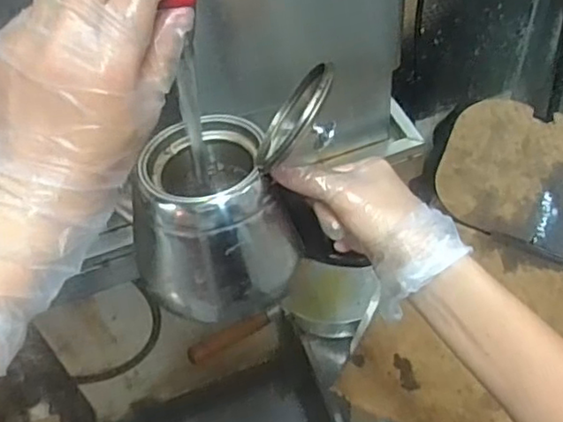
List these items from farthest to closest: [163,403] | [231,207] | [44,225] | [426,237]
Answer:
[163,403] → [231,207] → [426,237] → [44,225]

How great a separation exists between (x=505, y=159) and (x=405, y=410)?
0.384m

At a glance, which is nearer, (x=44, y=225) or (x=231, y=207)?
(x=44, y=225)

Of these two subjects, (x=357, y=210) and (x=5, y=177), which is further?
(x=357, y=210)

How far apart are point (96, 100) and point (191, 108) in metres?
0.136

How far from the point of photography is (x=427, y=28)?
35.20 inches

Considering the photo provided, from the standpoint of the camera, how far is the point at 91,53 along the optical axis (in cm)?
26.3

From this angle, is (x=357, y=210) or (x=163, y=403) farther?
(x=163, y=403)

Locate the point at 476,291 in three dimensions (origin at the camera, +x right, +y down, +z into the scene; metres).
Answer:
(0.120, 0.049, 0.370)

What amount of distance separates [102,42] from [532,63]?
36.39 inches

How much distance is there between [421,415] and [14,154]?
0.578 metres

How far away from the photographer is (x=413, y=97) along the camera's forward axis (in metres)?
0.973

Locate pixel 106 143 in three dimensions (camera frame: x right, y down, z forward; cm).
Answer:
(-7.3, -3.0, 28.0)

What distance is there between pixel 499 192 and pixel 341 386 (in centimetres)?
35.1

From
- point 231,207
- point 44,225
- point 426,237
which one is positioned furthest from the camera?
point 231,207

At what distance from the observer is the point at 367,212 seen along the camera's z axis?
39.0 centimetres

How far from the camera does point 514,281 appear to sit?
0.829 metres

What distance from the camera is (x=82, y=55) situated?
0.860 ft

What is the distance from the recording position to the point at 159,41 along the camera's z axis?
29.2 centimetres

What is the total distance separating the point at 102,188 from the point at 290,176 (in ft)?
0.465

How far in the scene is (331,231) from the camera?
0.416 metres

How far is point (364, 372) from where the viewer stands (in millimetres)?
761

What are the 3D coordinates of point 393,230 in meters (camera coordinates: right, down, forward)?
(0.071, 0.012, 0.383)
